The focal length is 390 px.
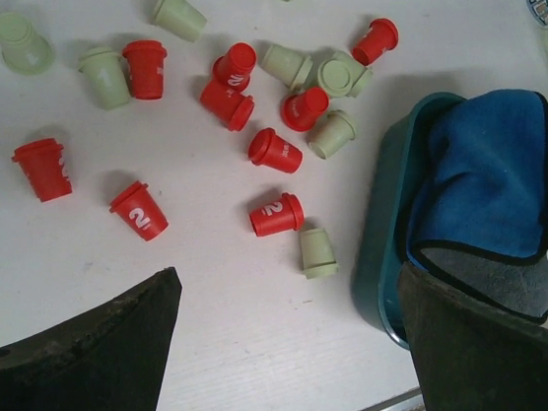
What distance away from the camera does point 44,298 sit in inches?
11.67

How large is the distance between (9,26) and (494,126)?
41.2 centimetres

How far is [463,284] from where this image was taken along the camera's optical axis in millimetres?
391

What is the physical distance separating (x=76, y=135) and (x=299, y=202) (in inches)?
7.74

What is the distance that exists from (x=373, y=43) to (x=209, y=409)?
384mm

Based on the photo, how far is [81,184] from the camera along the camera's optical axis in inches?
12.39

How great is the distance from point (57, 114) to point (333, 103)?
258 millimetres

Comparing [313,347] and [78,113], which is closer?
[78,113]

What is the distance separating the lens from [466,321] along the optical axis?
0.10m

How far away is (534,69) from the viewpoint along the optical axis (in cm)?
51.6

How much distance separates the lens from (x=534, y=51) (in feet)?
1.71

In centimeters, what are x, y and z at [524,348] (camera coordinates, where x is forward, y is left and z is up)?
(7.5, -4.9, -2.8)

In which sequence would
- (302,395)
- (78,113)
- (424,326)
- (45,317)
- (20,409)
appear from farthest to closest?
1. (302,395)
2. (78,113)
3. (45,317)
4. (424,326)
5. (20,409)

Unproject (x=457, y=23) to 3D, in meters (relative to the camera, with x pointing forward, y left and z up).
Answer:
(0.478, -0.224, 0.222)

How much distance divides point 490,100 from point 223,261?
0.952 ft

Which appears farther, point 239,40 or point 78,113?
point 239,40

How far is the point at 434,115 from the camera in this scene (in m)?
0.40

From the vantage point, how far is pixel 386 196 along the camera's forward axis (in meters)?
0.36

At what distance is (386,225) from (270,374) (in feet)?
0.56

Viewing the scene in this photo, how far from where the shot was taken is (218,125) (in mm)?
360

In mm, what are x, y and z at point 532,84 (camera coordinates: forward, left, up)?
(512, -338, 158)

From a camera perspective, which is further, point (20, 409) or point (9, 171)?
point (9, 171)

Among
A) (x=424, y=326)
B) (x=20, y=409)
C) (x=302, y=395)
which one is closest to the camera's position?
(x=20, y=409)
